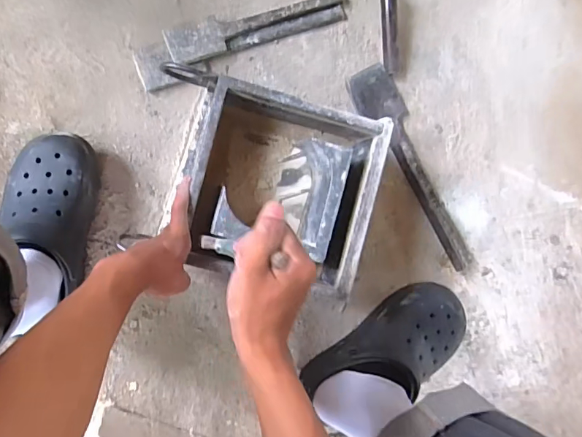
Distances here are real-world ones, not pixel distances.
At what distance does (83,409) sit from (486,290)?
669 millimetres

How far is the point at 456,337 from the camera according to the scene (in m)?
0.687

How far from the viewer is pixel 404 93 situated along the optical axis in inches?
28.99

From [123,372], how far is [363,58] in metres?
0.590

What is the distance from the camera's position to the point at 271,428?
0.351m

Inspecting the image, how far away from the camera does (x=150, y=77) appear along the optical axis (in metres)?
0.620

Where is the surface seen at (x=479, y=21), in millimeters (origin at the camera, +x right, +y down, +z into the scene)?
(294, -314, 763)

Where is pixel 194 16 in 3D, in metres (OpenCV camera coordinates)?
(-0.145, -0.301, 0.652)

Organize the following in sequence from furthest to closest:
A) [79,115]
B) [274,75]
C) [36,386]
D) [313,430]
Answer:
[274,75] → [79,115] → [313,430] → [36,386]

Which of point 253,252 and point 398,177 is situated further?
point 398,177

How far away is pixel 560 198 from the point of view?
2.632 ft

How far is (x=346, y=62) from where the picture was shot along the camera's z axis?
0.712m

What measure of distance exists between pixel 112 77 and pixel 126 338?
1.231 feet

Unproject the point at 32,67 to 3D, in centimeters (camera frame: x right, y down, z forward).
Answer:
(-36.1, -21.1, 58.2)

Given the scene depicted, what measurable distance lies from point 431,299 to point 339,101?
0.318 m

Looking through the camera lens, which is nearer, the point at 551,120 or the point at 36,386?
the point at 36,386

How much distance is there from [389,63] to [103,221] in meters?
0.488

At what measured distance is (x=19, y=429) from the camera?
0.705 feet

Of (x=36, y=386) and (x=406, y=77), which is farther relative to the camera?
(x=406, y=77)

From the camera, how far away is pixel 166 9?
0.639 metres

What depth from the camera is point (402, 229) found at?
73.3 cm

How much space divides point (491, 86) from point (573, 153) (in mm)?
187

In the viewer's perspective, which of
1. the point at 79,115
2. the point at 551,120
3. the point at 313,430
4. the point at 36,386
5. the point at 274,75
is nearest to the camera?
the point at 36,386
